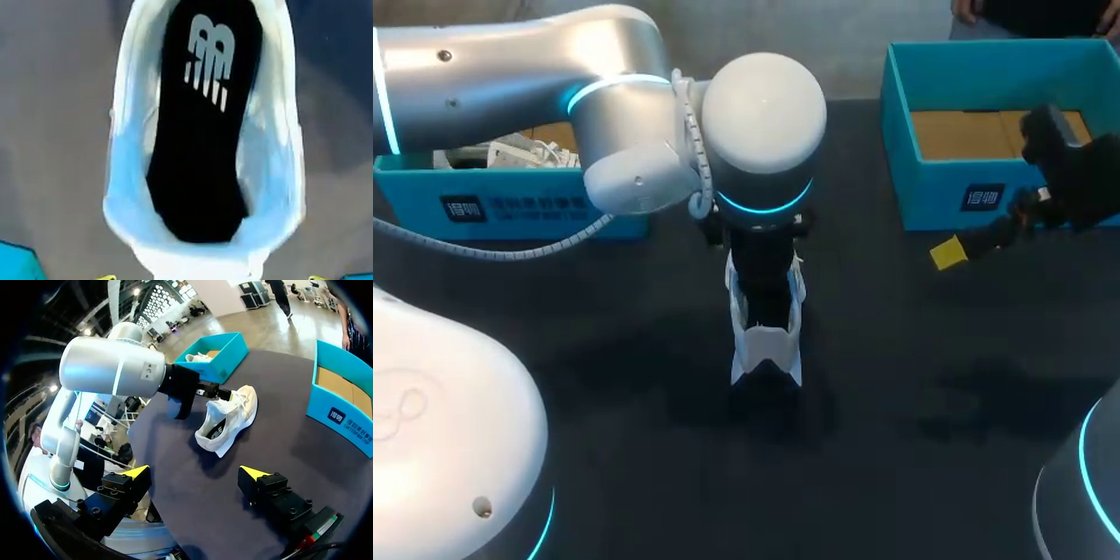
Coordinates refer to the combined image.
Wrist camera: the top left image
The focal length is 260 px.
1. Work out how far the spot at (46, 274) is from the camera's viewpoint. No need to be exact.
31 centimeters
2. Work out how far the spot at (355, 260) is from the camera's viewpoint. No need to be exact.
24 centimeters
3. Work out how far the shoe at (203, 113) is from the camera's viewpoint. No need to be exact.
17 centimeters
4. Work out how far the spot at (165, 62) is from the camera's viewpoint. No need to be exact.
16 centimeters
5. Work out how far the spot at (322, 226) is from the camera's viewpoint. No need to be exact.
23 centimeters
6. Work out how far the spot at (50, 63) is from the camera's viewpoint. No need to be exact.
21 centimeters
